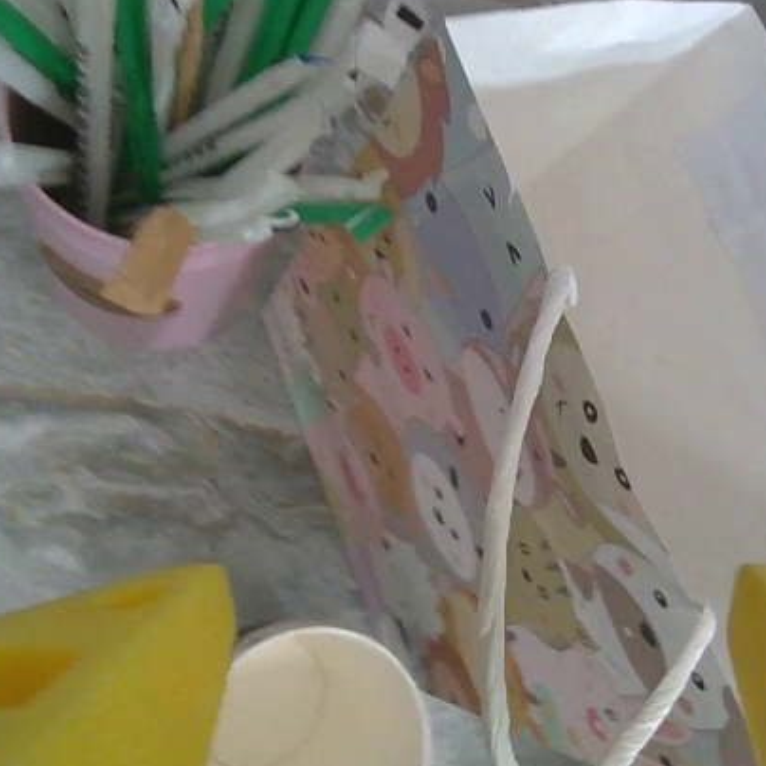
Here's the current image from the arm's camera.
Q: How far is the bag located at <651, 306> in front of your fingers, counting only the direction they point? [cm]
A: Approximately 20.7 cm.
Q: How far to the side of the end effector does the bag located at <651, 306> lie? [cm]
A: Right: 7.0 cm.
